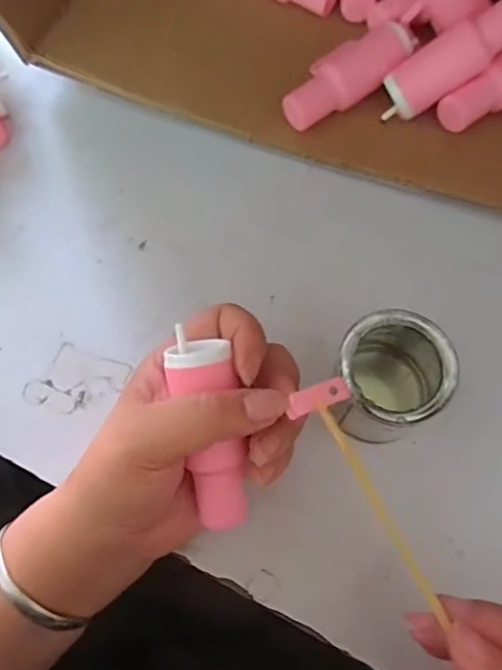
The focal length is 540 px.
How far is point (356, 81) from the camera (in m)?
0.307
